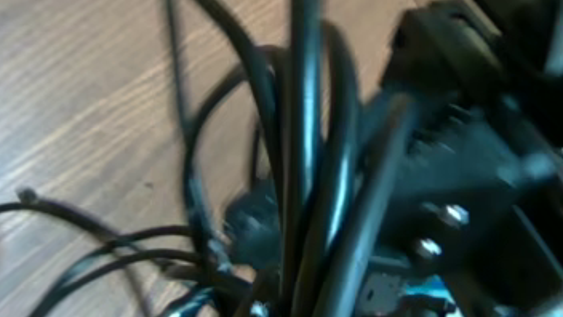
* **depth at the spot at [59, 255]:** 47.9 centimeters
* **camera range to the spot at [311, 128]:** 9.0 centimeters
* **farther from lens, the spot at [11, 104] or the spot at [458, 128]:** The spot at [11, 104]
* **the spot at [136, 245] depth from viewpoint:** 52.3 centimeters
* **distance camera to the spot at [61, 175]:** 49.2 centimeters
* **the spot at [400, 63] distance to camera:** 17.1 centimeters
